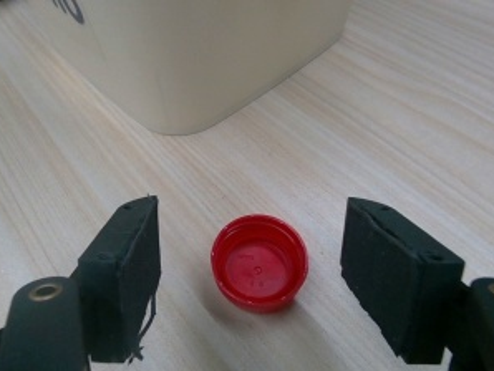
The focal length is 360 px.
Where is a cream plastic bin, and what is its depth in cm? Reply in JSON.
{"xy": [183, 58], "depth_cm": 13.5}
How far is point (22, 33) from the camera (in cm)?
22.4
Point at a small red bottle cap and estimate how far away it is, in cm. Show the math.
Location: (257, 252)
Edge pixels: (215, 240), (302, 284)
Apparent size = √((302 - 215)² + (284 - 240)²) = 97 px
Physical size ≈ 3.3 cm
Distance from the camera = focal length × physical size / apparent size = 360 × 3.3 / 97 = 12.2 cm
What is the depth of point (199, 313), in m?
0.123
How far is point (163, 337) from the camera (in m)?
0.119
